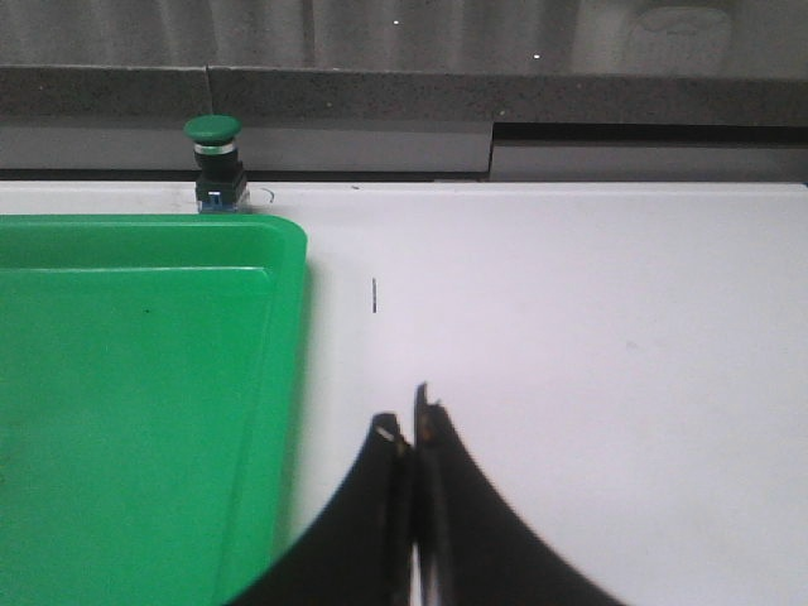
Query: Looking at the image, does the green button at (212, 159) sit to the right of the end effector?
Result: No
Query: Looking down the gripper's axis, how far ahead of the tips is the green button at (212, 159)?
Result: 336 mm
